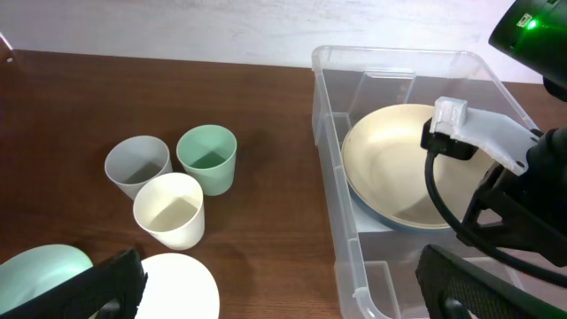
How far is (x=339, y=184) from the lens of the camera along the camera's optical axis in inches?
11.72

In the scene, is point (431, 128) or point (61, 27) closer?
point (431, 128)

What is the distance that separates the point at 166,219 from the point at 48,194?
0.189m

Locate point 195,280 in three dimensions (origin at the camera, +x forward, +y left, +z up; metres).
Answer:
(0.325, 0.101, -0.136)

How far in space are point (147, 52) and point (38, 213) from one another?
377 millimetres

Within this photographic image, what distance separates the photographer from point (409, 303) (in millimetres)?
352

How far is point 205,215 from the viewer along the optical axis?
1.330ft

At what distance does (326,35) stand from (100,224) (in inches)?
20.23

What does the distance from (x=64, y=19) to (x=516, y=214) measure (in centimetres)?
75.7

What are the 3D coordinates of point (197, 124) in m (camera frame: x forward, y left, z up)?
(0.510, 0.154, 0.063)

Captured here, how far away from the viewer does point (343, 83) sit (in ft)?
1.614

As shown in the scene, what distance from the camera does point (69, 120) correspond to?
1.631 ft

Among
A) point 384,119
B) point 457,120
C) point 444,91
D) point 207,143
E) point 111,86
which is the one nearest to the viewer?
point 457,120

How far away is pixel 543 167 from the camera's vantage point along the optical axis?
0.187 meters

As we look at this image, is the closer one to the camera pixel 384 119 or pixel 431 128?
pixel 431 128

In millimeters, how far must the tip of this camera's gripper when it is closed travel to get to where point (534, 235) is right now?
187

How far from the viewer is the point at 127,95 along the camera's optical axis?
0.544 meters

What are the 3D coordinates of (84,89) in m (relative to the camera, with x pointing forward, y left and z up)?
(0.546, 0.382, 0.136)

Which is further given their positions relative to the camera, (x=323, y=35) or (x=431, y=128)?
(x=323, y=35)

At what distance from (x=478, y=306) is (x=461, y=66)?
1.674 feet

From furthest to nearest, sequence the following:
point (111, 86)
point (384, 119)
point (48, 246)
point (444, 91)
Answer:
1. point (111, 86)
2. point (444, 91)
3. point (384, 119)
4. point (48, 246)

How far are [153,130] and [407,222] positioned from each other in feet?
1.391

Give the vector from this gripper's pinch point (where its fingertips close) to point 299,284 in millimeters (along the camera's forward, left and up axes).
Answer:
(263, -20, -122)

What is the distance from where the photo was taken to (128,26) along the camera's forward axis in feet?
1.857

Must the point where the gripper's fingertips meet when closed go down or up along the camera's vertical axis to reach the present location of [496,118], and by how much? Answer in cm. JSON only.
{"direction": "up", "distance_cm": 6.7}

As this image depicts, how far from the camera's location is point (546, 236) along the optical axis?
180 millimetres

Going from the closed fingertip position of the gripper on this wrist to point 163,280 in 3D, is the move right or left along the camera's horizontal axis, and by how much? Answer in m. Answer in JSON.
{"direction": "left", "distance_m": 0.138}
